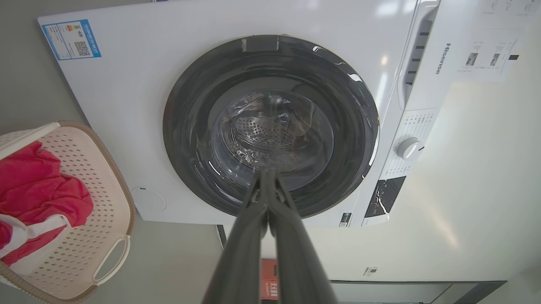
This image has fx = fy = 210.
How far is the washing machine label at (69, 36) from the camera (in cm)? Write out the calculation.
True span ≈ 7.1 cm
Endpoints: (68, 22), (73, 58)
Apparent span = √((73 − 68)² + (58 − 22)²) = 36 px
Depth = focal length × true span ÷ apparent span = 210 × 7.1 ÷ 36 = 41.4 cm
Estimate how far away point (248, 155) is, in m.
0.572
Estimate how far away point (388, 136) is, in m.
0.491
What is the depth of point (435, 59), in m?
0.399
